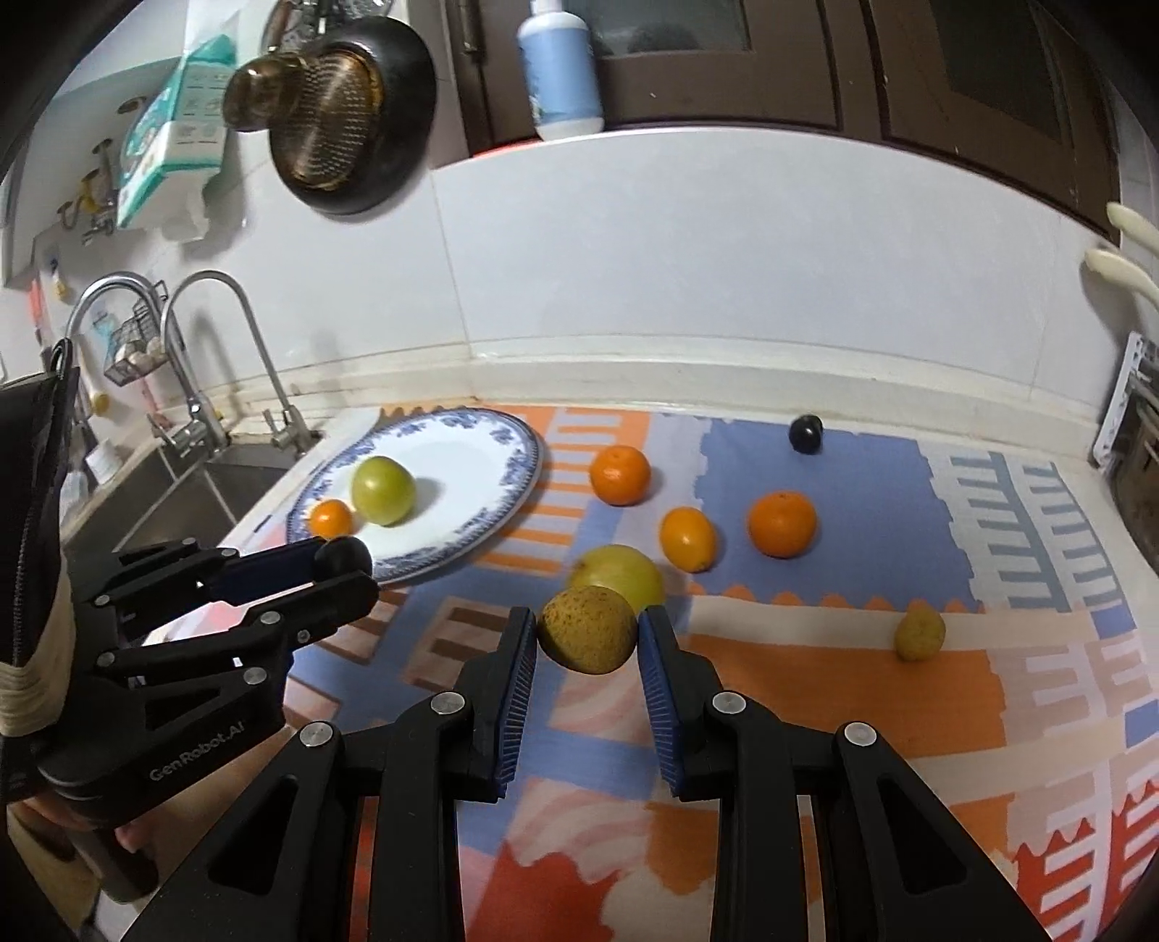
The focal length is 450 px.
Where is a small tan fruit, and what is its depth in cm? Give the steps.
Location: (589, 622)
Edges: (587, 586), (587, 673)
Apparent size = 673 - 586 = 87 px
Real size ≈ 2.3 cm
Depth = focal length × real size / apparent size = 450 × 2.3 / 87 = 11.9 cm
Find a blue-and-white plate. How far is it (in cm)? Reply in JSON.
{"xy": [472, 462], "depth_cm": 35.2}
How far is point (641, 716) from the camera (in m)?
0.182
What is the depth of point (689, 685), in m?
0.082
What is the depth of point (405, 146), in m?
0.277
